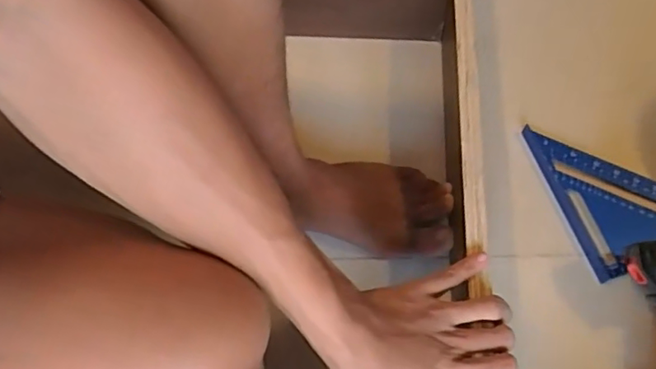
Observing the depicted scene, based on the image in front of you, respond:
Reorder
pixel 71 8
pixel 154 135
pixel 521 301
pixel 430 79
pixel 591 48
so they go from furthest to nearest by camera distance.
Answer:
pixel 591 48
pixel 430 79
pixel 521 301
pixel 154 135
pixel 71 8

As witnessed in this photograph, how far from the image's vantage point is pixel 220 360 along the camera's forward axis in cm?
28.8

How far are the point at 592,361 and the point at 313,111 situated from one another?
392 millimetres

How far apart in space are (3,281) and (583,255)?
49.7 cm

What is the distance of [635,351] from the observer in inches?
20.74

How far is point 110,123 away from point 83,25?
43 mm

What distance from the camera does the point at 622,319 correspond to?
53.5 centimetres

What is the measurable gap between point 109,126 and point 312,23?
0.44 meters

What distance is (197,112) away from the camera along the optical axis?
0.28m

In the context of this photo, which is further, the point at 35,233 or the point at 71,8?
the point at 35,233

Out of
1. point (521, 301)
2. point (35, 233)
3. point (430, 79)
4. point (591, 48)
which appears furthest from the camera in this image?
point (591, 48)

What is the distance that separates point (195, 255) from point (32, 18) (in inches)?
5.67

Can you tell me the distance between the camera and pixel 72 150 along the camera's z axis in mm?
274

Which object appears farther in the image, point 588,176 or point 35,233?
point 588,176

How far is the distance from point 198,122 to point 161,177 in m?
0.03

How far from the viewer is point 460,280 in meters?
0.44

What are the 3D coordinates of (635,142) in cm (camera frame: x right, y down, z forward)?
(40.9, -5.6, 72.0)

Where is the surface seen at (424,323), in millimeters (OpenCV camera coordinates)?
(70, 100, 406)

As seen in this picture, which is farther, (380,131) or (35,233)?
(380,131)

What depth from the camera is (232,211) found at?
0.30 m

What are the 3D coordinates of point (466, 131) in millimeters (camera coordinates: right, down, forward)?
(124, -48, 499)

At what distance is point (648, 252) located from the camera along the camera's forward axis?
0.46 meters

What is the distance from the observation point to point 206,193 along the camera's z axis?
0.947ft
